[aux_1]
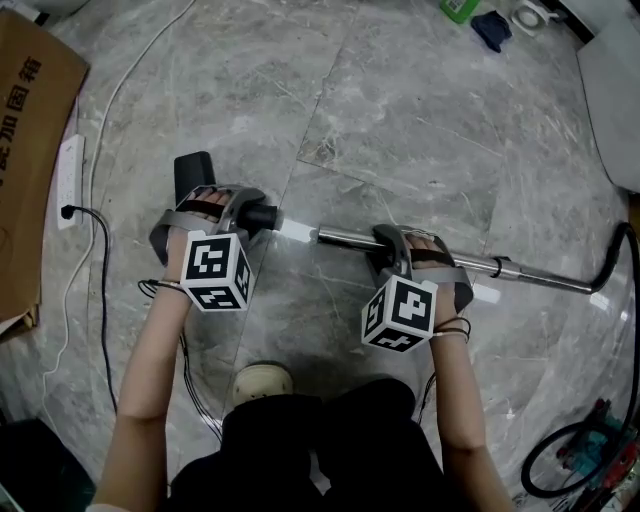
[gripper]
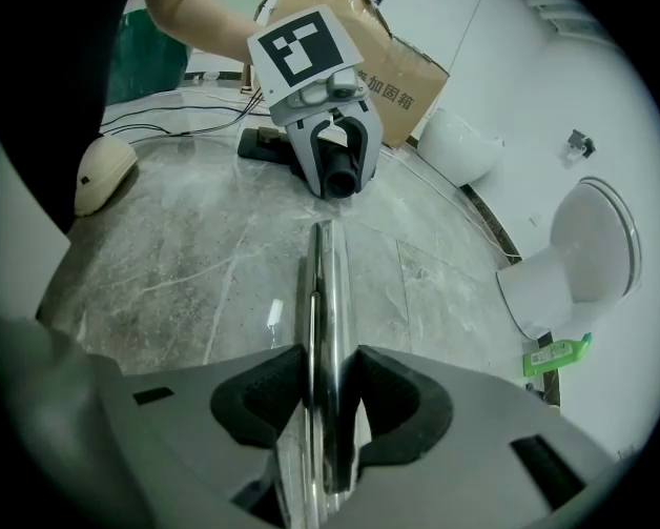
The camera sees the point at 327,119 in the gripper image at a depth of 13.7cm.
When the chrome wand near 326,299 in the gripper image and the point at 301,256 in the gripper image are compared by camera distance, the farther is the point at 301,256 in the gripper image.
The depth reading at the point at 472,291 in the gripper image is 26.4cm.
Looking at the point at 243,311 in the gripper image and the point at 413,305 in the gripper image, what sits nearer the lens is the point at 243,311 in the gripper image.
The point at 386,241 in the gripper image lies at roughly 21.9cm from the camera.
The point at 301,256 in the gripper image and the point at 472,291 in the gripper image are 34.7cm apart.
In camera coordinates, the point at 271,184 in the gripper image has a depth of 19.4cm.
